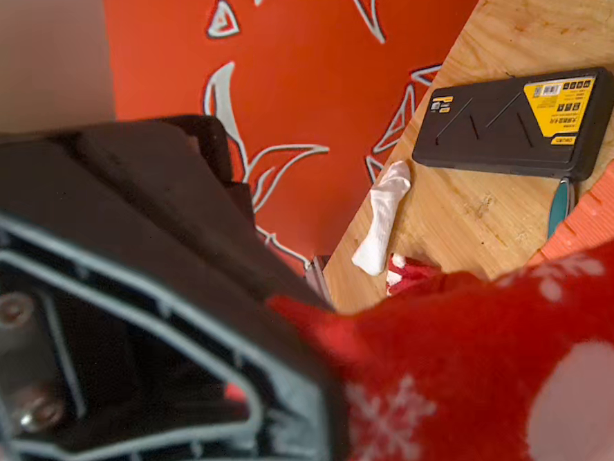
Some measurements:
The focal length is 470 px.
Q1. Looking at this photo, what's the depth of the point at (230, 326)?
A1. 7.9 cm.

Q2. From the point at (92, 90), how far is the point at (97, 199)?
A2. 3.6 cm.

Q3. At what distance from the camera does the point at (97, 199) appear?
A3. 10.1 cm.

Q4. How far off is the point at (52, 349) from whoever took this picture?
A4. 10.9 cm.

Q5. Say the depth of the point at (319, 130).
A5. 68.9 cm.

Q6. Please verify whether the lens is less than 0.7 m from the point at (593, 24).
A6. Yes.

